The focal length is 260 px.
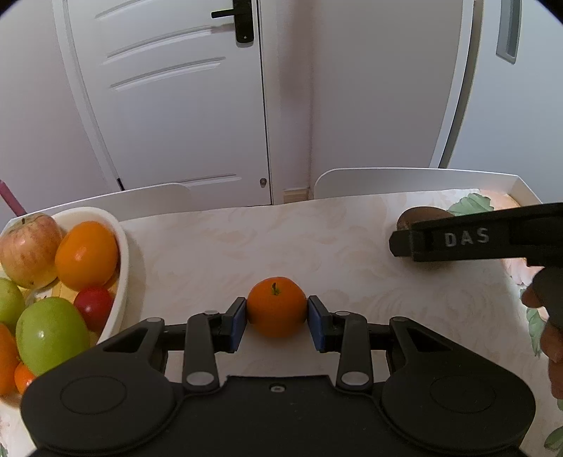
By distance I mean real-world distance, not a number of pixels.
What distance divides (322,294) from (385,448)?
13.9 cm

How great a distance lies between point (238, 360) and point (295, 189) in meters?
1.216

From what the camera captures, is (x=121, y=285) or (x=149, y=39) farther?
(x=149, y=39)

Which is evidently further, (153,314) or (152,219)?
(152,219)

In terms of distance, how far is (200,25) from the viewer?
66.8 cm

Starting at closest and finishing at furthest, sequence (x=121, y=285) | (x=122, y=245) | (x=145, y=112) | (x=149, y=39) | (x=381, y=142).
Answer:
(x=121, y=285), (x=122, y=245), (x=381, y=142), (x=149, y=39), (x=145, y=112)

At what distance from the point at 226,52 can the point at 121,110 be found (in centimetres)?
50.5

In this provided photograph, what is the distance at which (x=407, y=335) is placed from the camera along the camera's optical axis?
3.20 inches

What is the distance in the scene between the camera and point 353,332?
0.289ft

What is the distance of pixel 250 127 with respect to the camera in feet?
3.369

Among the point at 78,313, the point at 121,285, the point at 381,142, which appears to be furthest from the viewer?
the point at 381,142

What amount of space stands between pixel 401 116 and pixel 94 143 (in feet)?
4.002

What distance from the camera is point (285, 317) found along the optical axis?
0.430 ft

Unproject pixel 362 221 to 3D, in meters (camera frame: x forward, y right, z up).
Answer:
(0.219, 0.073, 0.019)

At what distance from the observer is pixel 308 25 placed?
705 millimetres

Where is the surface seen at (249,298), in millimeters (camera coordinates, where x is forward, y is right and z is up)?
(140, -15, -30)

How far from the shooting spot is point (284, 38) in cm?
74.3

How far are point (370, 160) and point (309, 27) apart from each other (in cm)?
65.4

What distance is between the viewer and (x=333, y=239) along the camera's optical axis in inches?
8.17

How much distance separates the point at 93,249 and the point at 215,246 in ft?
0.317

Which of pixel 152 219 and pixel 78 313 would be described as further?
pixel 152 219

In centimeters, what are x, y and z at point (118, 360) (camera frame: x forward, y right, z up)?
(6.2, -4.7, -3.4)

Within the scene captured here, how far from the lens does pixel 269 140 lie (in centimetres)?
107.8
